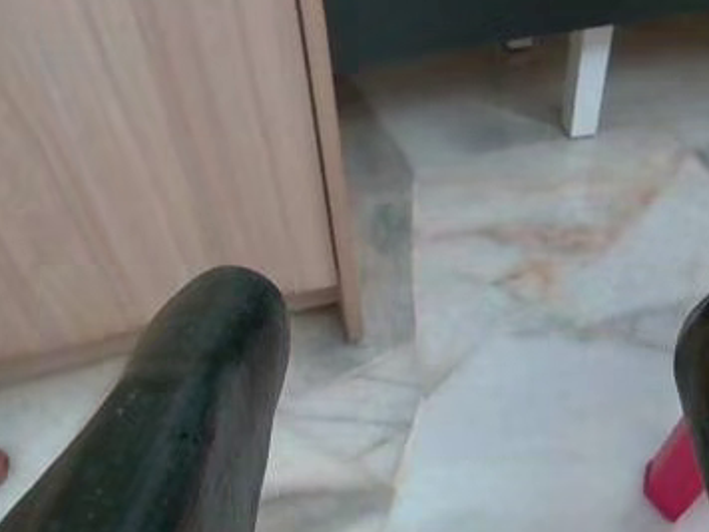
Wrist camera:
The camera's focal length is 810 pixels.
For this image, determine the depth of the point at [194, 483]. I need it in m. 0.065
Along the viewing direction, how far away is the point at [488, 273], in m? 0.916
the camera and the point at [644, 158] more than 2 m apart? nope
